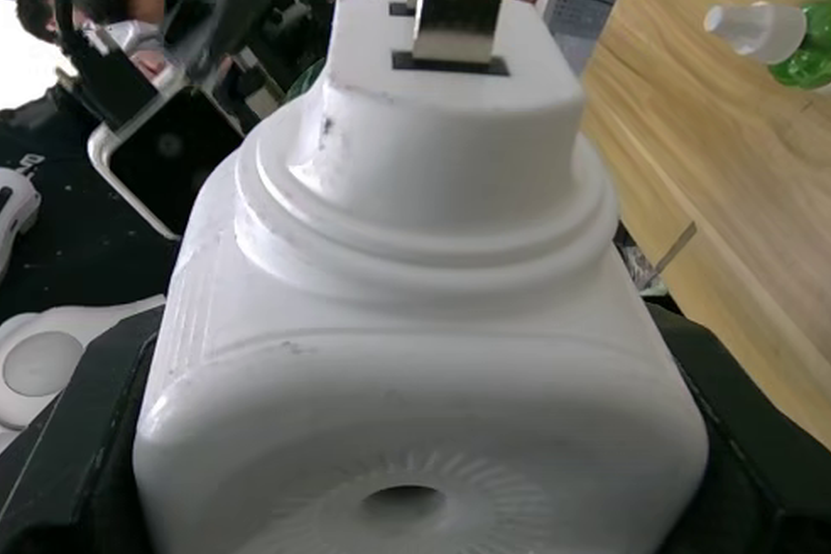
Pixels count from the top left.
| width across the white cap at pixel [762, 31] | 0.027 m. |
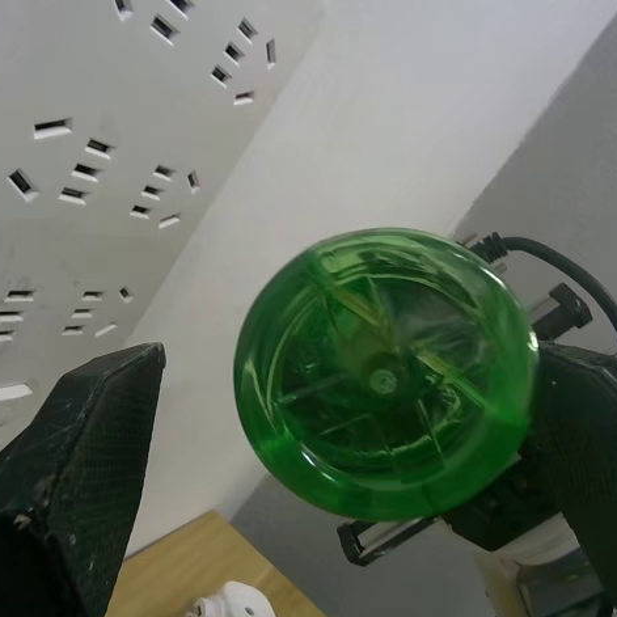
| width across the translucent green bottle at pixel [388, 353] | 0.054 m. |
